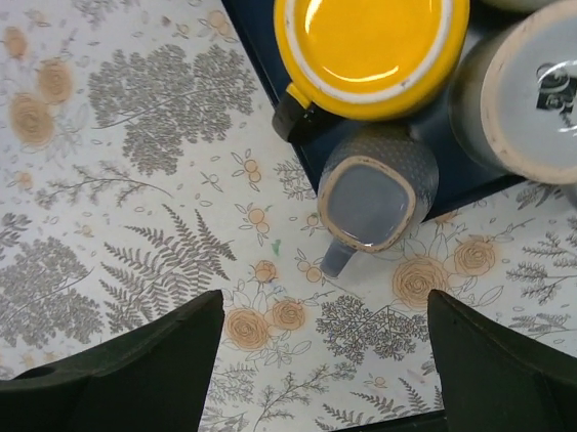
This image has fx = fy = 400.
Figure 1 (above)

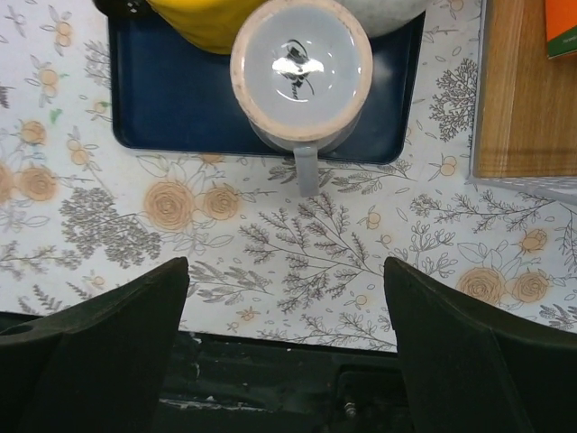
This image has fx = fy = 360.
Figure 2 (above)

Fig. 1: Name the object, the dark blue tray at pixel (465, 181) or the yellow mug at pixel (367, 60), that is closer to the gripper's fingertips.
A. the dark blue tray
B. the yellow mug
B
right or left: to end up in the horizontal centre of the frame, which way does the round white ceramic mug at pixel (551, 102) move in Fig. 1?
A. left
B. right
A
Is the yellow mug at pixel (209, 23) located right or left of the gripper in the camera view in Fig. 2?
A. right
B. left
B
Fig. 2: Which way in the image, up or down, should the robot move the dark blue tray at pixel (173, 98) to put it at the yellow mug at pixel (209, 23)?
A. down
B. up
B
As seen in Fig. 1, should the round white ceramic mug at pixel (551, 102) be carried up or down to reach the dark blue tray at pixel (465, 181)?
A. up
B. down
B
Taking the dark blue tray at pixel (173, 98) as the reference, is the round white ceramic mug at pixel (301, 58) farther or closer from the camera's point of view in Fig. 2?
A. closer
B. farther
A
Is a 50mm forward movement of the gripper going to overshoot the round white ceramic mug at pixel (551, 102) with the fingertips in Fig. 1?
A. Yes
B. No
B
